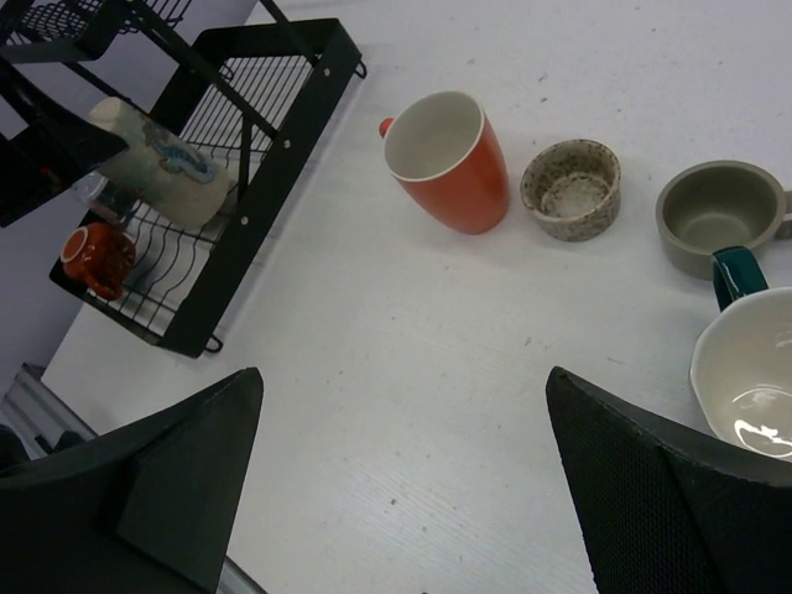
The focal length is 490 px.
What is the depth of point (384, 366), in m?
0.420
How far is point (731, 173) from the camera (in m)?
0.297
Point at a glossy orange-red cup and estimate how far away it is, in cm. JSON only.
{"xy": [443, 155], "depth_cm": 39.8}
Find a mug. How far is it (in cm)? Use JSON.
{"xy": [97, 254], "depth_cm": 58.8}
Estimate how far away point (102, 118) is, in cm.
48.6
